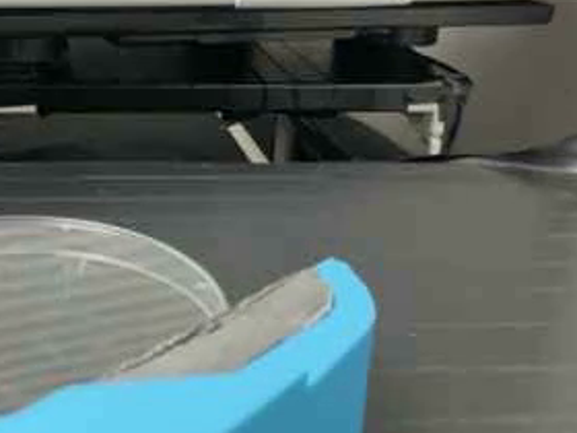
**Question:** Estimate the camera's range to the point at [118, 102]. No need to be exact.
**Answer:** 0.40 m

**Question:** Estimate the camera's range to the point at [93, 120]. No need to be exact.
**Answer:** 0.41 m

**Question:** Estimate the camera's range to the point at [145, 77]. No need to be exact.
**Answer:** 0.41 m

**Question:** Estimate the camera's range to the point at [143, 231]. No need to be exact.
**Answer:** 0.24 m

